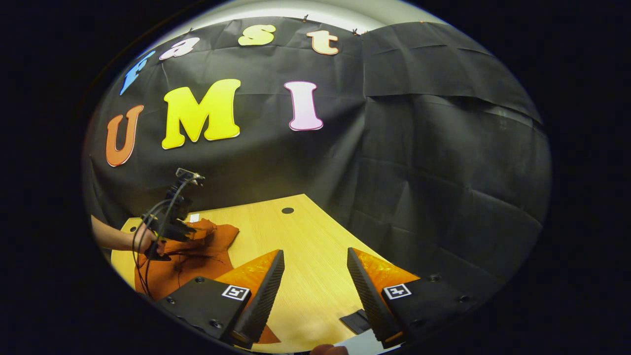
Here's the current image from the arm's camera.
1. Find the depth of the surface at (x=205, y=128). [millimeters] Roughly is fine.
498 mm
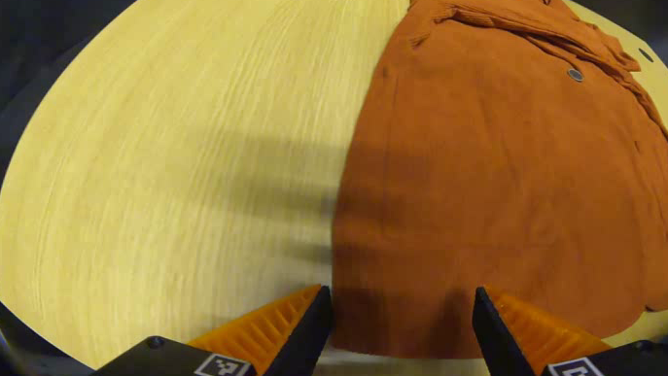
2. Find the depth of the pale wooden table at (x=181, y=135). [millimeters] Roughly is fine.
185 mm
